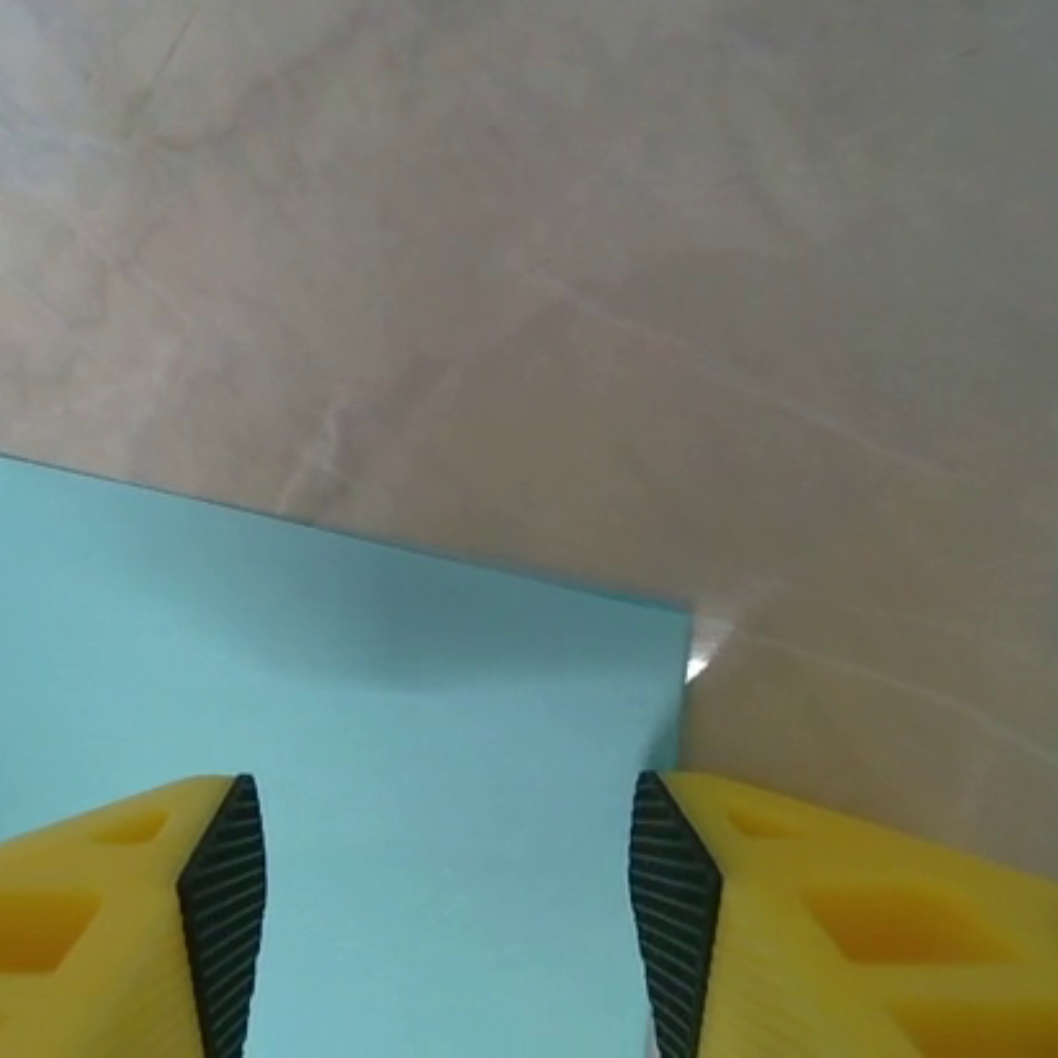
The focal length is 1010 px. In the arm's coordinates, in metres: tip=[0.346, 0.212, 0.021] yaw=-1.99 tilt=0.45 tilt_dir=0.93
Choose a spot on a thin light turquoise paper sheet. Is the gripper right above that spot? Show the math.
Thin light turquoise paper sheet: at (444, 724)
Spot straight below the gripper: (488, 758)
Error right in the image ≈ -0.005 m
Error up in the image ≈ 0.002 m
Image right, in the arm's axes = (cos(yaw), sin(yaw)) = (cos(-1.99), sin(-1.99)) = (-0.407, -0.913)
Image up, in the arm's axes = (-sin(yaw), cos(yaw)) = (0.913, -0.407)
Move = error right · image right + error up · image up = -0.005 · (-0.407, -0.913) + 0.002 · (0.913, -0.407) = (0.004, 0.004) m
New position = tip + move = (0.346, 0.212) + (0.004, 0.004) = (0.350, 0.216) m
Length of the move = √(0.004² + 0.004²) = 0.006 m
Lined up (within 0.02 m)? 0.006 < 0.02, so yes
